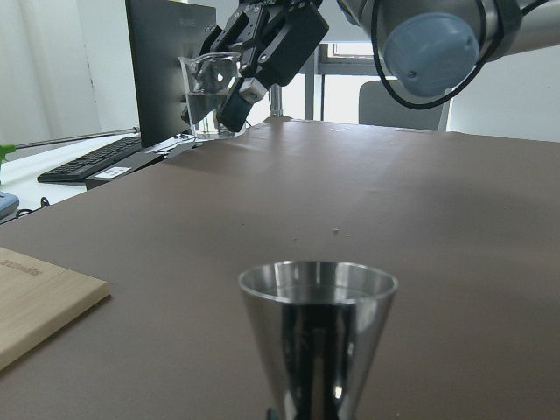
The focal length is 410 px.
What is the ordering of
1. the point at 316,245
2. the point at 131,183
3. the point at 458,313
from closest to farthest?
the point at 458,313 < the point at 316,245 < the point at 131,183

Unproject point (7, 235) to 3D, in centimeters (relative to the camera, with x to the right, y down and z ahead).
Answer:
(-40.8, 3.5, 60.6)

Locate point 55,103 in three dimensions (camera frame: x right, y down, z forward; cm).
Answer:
(-127.8, -61.8, 230.7)

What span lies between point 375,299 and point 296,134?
1098 mm

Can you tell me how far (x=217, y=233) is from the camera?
610 millimetres

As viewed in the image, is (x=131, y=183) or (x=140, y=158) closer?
(x=131, y=183)

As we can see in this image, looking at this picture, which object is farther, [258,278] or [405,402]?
[405,402]

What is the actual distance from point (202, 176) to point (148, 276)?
14.76 inches

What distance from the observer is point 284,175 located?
0.85m

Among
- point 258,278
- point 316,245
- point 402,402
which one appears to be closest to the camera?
point 258,278

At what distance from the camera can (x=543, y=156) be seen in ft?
3.15

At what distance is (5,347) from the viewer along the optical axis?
367 mm

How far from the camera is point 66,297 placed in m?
0.44

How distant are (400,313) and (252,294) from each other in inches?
13.93

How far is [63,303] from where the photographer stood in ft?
1.40

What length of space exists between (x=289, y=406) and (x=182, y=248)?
46.9 centimetres

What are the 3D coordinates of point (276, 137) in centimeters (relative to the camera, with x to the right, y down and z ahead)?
(-1.3, -21.1, 114.9)

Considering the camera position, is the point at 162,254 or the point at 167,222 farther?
the point at 167,222

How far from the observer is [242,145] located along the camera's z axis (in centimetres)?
107.2

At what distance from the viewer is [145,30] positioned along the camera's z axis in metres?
0.88

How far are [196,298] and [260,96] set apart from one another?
0.26 metres

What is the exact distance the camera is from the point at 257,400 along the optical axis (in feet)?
1.09

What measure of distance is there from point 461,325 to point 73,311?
40.1 cm
